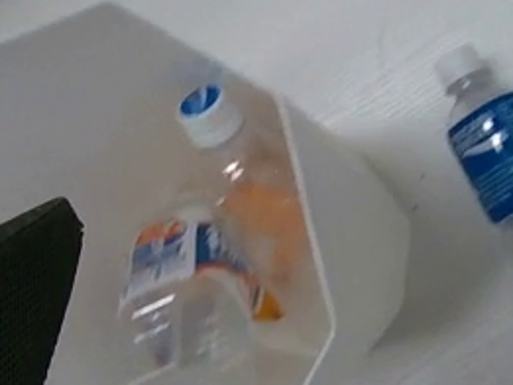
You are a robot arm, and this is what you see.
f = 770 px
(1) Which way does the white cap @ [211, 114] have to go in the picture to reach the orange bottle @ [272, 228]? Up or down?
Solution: down
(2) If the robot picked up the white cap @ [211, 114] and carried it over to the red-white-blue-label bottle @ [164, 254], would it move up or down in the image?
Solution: down
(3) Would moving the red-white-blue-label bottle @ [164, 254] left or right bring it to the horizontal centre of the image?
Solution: right
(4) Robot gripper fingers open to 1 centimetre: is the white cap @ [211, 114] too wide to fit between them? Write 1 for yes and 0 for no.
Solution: 1
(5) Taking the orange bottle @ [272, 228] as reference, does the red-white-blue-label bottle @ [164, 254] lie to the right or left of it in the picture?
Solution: left
